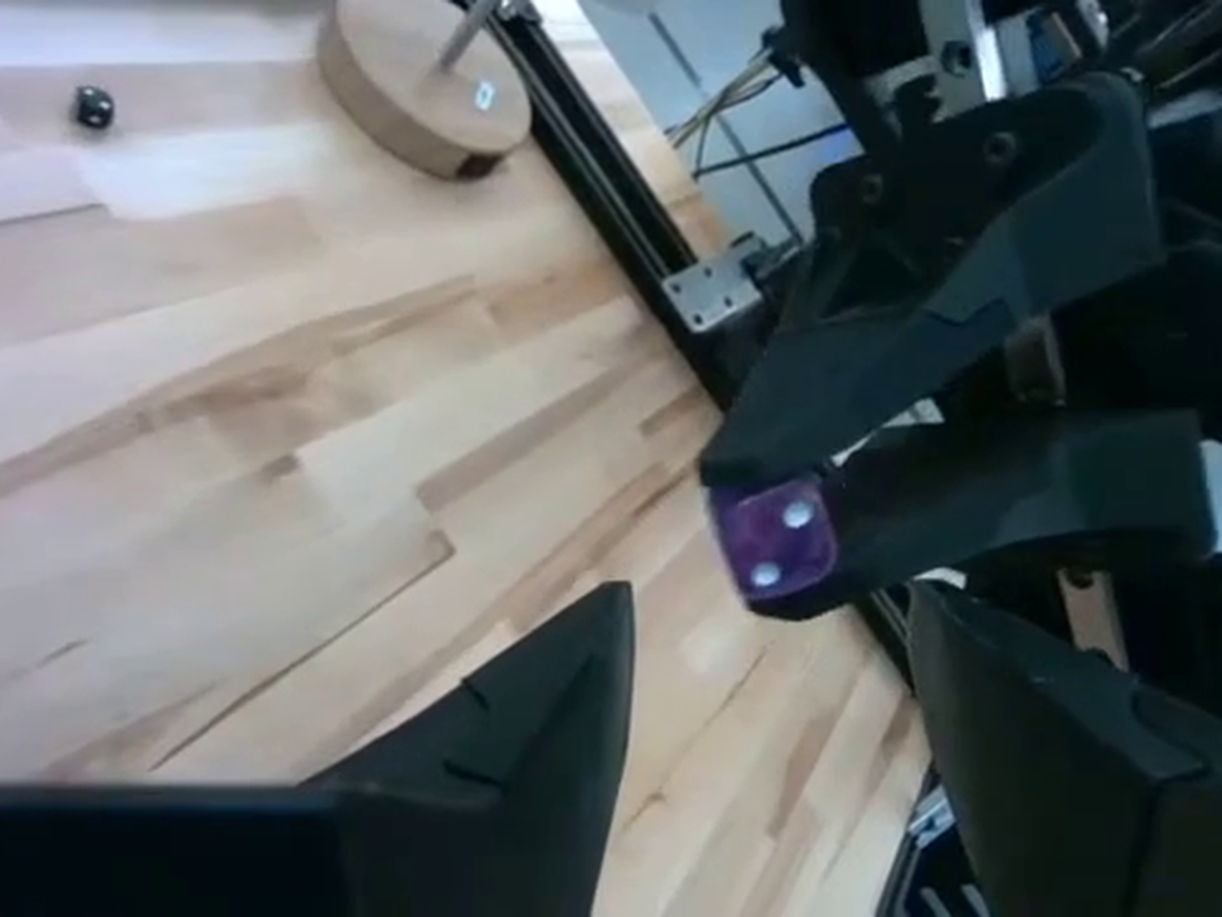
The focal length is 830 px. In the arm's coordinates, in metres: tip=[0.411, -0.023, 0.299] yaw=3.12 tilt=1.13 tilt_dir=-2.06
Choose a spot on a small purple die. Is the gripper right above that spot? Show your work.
Small purple die: at (772, 541)
Where the gripper would land: (781, 610)
Gap right in the picture ≈ -0.009 m
Gap up in the picture ≈ 0.004 m
Picture right, in the arm's axes = (cos(yaw), sin(yaw)) = (cos(3.12), sin(3.12)) = (-1.000, 0.022)
Picture up, in the arm's axes = (-sin(yaw), cos(yaw)) = (-0.022, -1.000)
Move = gap right × picture right + gap up × picture up = -0.009 × (-1.000, 0.022) + 0.004 × (-0.022, -1.000) = (0.009, -0.004) m
New position = tip + move = (0.411, -0.023) + (0.009, -0.004) = (0.420, -0.027) m
Distance to move = √(0.009² + (-0.004)²) = 0.010 m
Lined up (within 0.02 m)? 0.010 < 0.02, so yes
